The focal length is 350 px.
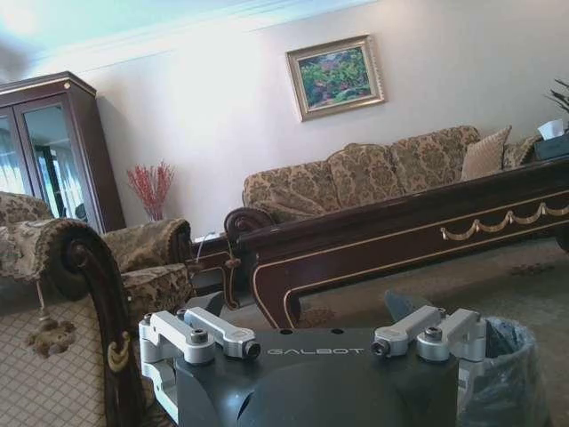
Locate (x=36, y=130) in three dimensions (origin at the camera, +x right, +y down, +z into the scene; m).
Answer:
(-1.993, -0.700, 2.762)

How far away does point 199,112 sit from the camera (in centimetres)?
315.4

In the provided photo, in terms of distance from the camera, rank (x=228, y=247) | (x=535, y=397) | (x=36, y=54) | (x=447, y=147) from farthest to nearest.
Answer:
1. (x=36, y=54)
2. (x=447, y=147)
3. (x=228, y=247)
4. (x=535, y=397)

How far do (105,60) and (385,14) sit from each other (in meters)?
2.579

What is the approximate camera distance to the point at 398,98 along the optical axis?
3.176 meters

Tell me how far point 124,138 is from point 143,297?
244.6 cm

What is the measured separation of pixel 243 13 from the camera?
3.155 meters

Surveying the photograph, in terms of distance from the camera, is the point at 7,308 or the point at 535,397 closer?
the point at 535,397

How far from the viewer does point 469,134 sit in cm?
286.3

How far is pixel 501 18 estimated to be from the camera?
318.0 cm

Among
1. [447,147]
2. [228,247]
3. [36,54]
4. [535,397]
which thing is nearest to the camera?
[535,397]

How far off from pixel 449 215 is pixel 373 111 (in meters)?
2.334

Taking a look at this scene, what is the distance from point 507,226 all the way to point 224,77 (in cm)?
274.5

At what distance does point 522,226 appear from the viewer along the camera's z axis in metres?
1.082

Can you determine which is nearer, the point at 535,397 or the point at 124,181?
the point at 535,397

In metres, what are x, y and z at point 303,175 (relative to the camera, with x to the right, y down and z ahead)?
(0.143, -0.348, 2.872)

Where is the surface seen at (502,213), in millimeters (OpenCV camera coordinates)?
(671, -16, 1077)

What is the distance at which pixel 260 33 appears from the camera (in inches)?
124.43

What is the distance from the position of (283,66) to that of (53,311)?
288.6 cm

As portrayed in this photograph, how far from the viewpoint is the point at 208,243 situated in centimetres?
232.2

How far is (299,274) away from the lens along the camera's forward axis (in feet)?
3.492

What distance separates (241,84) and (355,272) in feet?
8.447
